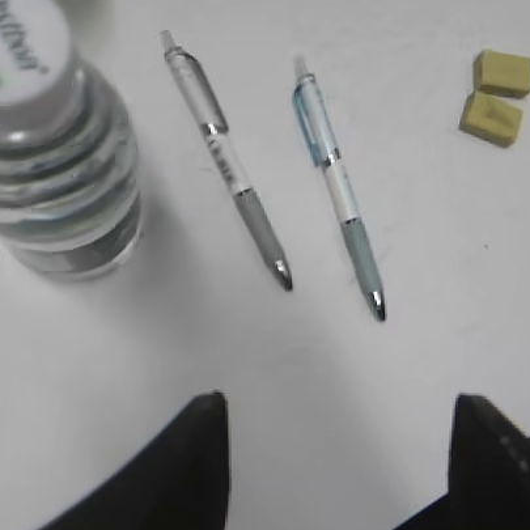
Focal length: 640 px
Input: how far is the upright bottle seen at (x=37, y=148) off the gripper line vertically in the hand cam
Answer in cm. Round it. Return JSON. Count up as positive.
Output: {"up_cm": 4}
